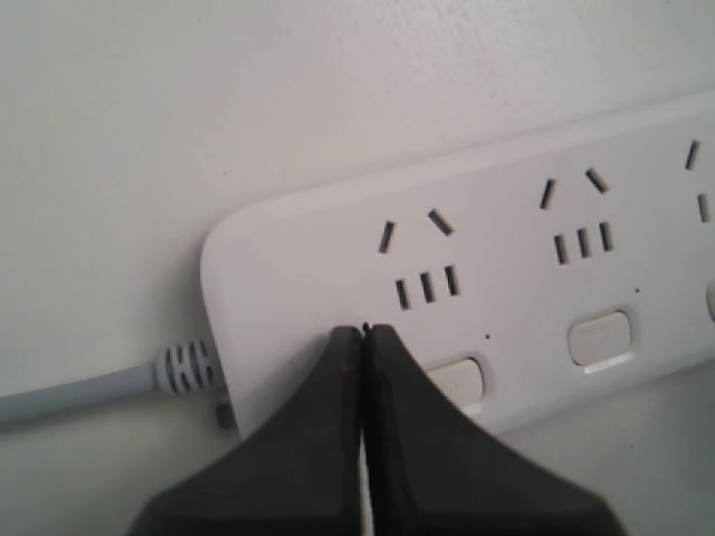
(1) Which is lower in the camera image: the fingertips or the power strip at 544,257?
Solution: the fingertips
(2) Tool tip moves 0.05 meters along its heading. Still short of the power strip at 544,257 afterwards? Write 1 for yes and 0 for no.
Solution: 0
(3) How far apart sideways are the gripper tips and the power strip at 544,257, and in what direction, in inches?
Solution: 2 right
